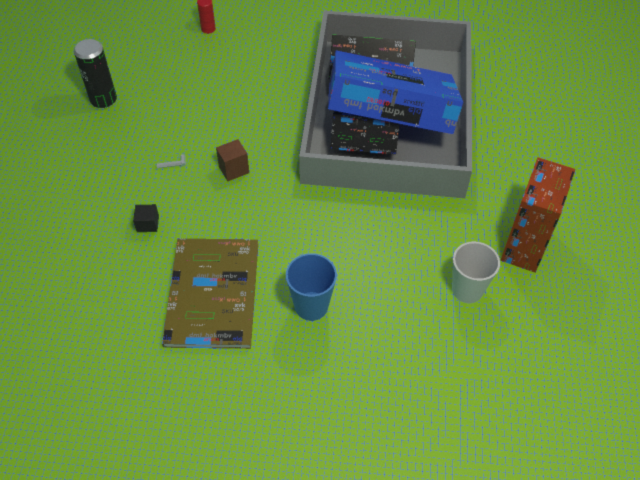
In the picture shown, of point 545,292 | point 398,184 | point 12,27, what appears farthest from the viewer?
point 12,27

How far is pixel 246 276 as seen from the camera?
49.71 inches

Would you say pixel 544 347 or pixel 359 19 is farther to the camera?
pixel 359 19

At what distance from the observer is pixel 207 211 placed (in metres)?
1.357

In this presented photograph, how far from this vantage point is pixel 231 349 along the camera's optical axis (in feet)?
3.934

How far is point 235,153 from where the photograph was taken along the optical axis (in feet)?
4.476

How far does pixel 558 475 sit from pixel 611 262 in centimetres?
39.7

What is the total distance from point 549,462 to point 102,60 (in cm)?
103.3

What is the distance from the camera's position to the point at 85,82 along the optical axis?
4.757 ft

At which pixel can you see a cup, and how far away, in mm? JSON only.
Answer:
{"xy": [473, 266], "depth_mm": 1253}

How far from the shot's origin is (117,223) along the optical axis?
1.340 m

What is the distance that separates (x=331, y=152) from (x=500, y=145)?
1.057ft

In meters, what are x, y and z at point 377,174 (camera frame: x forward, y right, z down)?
(1.350, 0.102, -0.116)

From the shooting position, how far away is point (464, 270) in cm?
126.1

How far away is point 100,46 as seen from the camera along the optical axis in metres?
1.410

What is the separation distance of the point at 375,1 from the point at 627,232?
0.757 m

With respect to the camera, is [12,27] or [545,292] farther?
[12,27]

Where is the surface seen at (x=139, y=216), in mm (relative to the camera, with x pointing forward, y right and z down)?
(1305, -308, -40)
